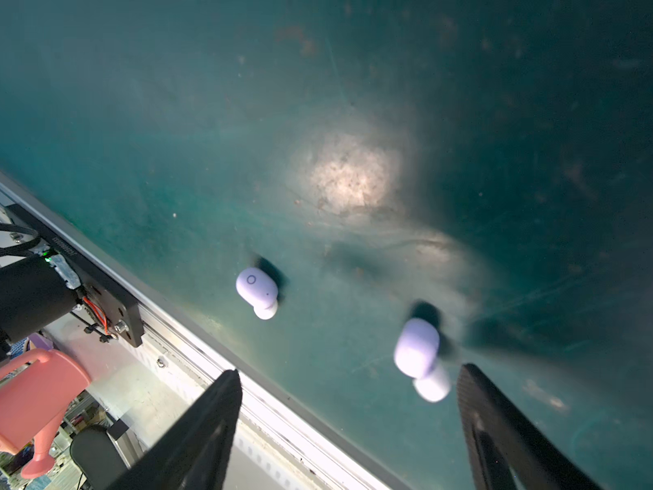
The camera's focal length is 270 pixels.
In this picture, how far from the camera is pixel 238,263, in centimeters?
15.5 cm or so.
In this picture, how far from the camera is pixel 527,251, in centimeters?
7.8 cm or so.
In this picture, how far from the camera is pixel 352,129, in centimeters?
8.7 cm or so.
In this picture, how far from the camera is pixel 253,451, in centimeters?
28.0 cm or so.
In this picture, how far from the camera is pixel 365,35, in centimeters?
7.3 cm or so.
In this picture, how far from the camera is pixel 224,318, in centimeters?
19.3 cm or so.
